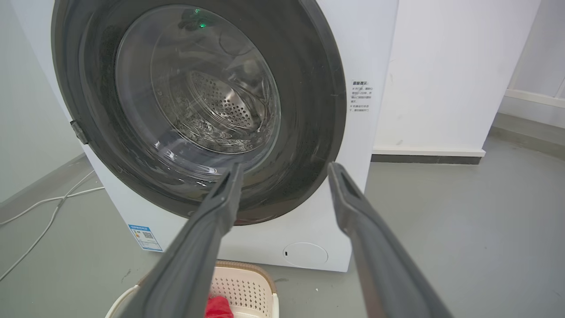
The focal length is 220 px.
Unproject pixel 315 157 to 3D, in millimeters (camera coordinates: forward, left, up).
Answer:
(351, -56, 0)

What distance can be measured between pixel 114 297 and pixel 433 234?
3.121 feet

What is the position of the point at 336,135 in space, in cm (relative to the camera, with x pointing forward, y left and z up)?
(32.0, -8.2, 3.2)

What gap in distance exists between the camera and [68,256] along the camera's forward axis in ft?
2.315

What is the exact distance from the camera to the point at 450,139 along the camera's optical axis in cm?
94.5

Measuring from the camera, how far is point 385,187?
0.895 m

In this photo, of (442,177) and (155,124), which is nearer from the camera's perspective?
(155,124)

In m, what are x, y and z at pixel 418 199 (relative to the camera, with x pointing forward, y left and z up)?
(0.826, -0.526, -0.161)

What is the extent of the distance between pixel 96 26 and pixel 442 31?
38.46 inches

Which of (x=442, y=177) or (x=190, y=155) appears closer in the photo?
(x=190, y=155)

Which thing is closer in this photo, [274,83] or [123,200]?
[274,83]

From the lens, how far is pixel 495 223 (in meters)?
0.694

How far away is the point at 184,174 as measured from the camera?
466mm

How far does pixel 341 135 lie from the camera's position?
321 mm

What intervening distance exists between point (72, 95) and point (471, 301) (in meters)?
0.975

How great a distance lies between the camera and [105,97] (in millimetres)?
393

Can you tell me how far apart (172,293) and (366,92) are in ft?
1.121

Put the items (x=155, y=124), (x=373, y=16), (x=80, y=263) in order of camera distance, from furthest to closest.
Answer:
1. (x=80, y=263)
2. (x=155, y=124)
3. (x=373, y=16)

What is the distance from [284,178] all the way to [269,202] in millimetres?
65

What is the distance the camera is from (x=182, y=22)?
1.080ft

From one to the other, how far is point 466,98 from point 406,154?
0.315 m

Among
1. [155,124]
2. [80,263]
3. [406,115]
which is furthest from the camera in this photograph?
[406,115]

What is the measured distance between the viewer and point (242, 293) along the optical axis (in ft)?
1.659
